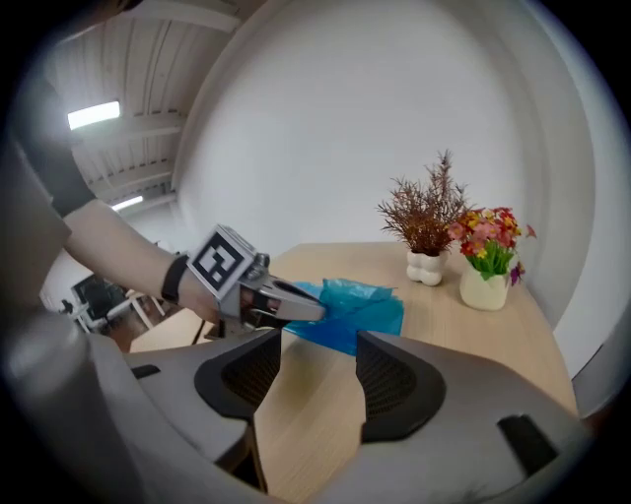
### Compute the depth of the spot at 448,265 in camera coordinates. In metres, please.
It's 0.363m away.

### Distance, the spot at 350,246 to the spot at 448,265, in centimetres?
approx 42.7cm

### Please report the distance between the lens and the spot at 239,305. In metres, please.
About 0.156m.

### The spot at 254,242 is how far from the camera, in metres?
Its depth is about 1.326m.

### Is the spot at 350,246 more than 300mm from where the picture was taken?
yes

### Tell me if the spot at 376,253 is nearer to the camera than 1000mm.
yes

